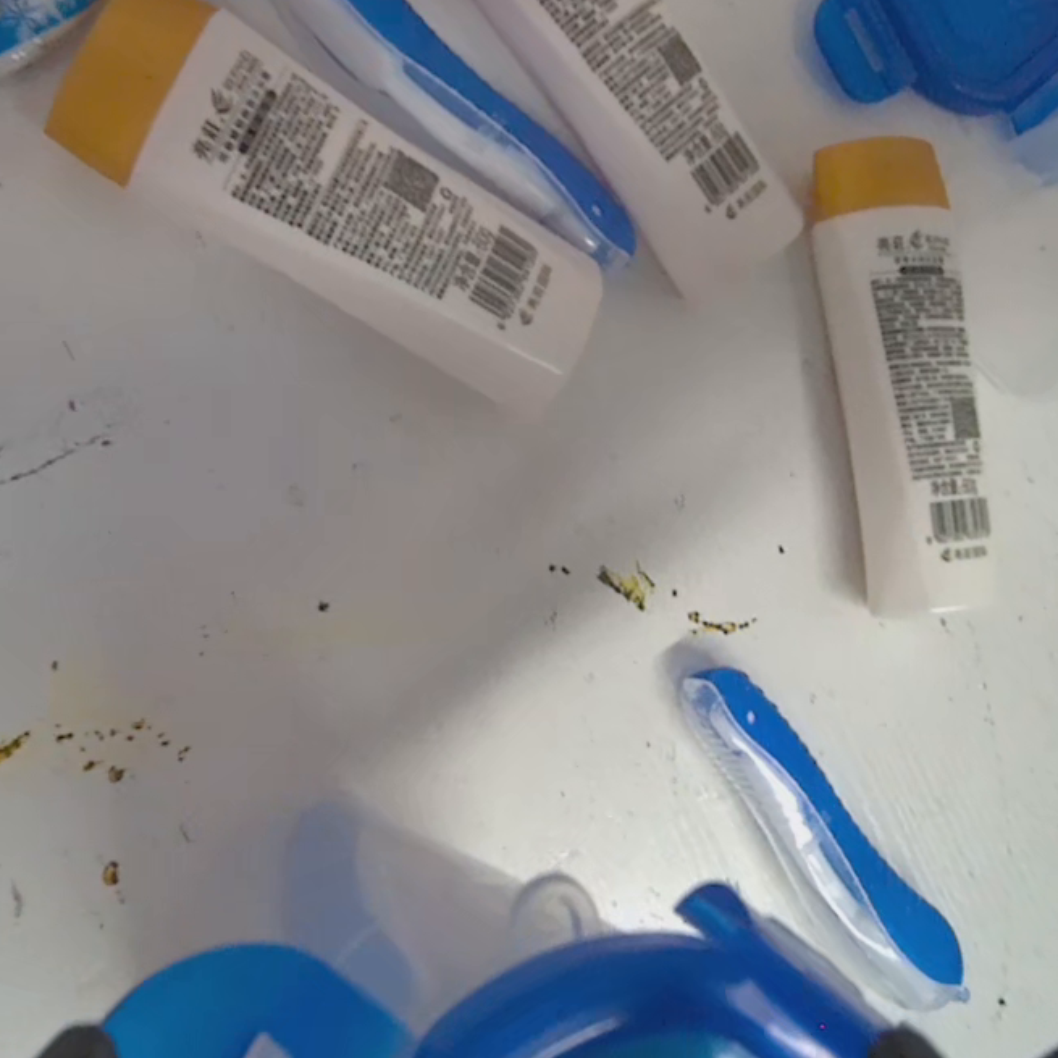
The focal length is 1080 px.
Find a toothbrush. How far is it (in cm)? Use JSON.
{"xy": [905, 934], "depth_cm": 28.1}
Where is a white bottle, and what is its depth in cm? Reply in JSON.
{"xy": [194, 113], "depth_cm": 22.1}
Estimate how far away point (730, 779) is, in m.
0.277
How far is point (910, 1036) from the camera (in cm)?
9.4
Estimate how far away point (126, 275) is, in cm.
23.5
